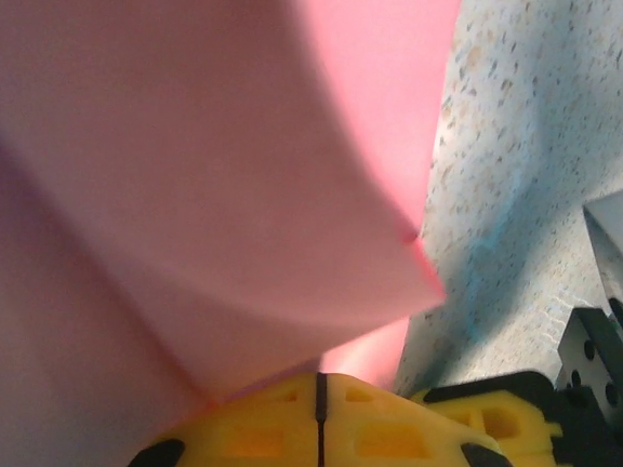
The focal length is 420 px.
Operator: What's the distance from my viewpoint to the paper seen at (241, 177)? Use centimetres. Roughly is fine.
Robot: about 6 centimetres
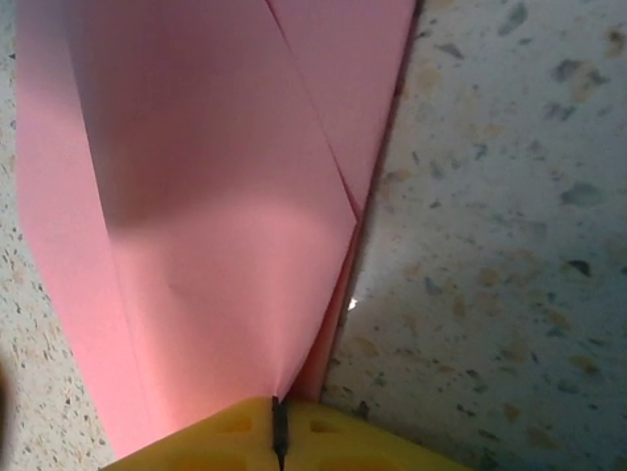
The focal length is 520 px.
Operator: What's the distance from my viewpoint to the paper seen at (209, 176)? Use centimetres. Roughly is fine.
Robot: about 8 centimetres
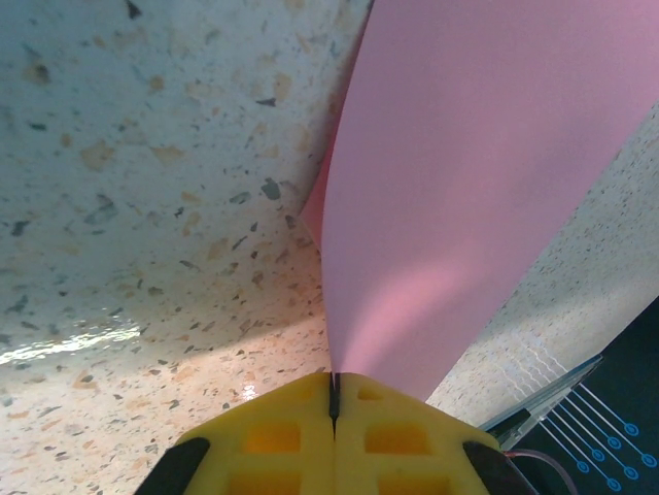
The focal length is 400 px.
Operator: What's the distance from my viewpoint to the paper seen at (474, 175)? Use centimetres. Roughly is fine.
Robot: about 10 centimetres
